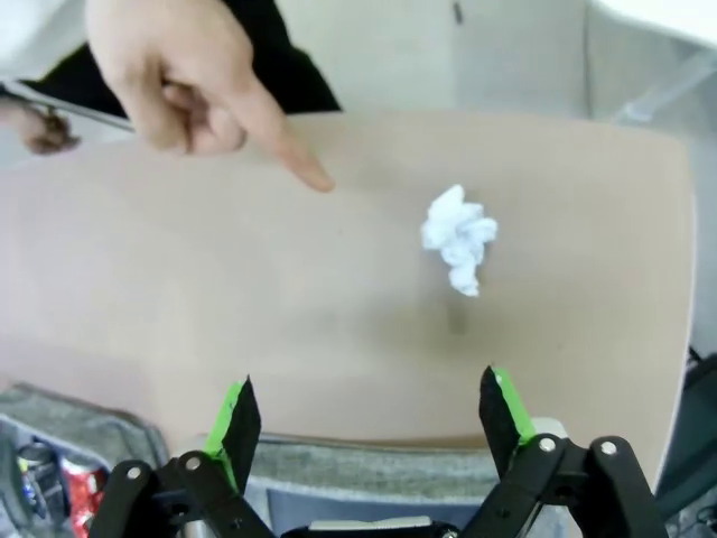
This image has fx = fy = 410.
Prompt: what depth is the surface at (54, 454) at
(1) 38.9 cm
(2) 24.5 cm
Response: (1)

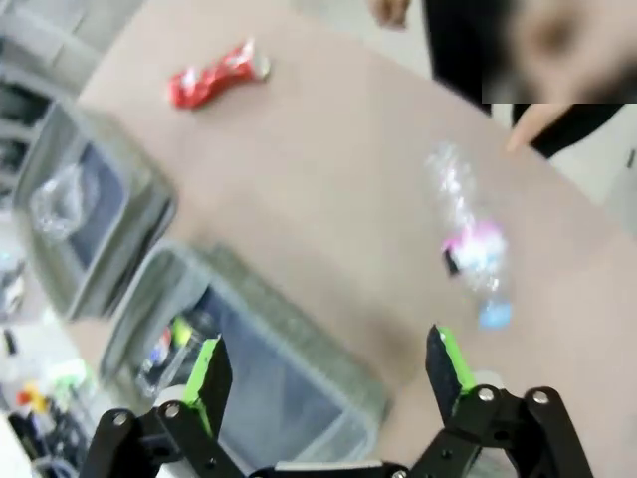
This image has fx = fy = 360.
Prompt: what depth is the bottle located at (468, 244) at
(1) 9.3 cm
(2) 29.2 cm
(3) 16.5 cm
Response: (2)

